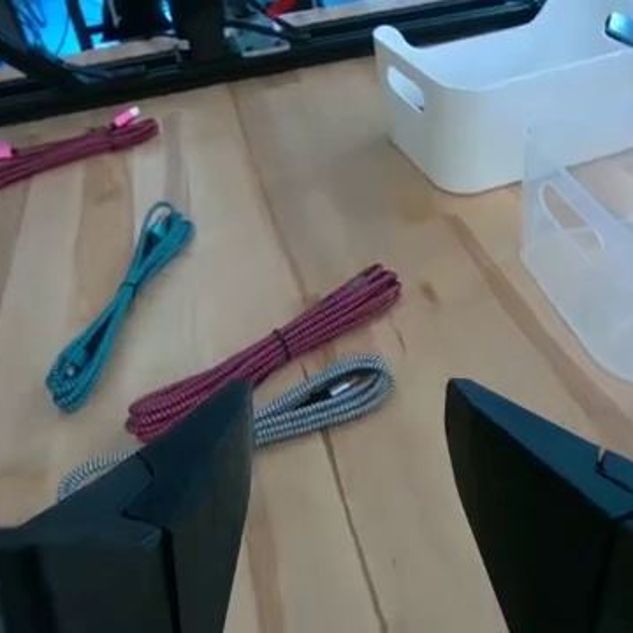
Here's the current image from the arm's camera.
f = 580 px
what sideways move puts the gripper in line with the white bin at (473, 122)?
Right 0.092 m
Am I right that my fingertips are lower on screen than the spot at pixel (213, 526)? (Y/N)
N
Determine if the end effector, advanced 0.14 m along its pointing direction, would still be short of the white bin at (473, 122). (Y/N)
Y
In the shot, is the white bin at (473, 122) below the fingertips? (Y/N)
N
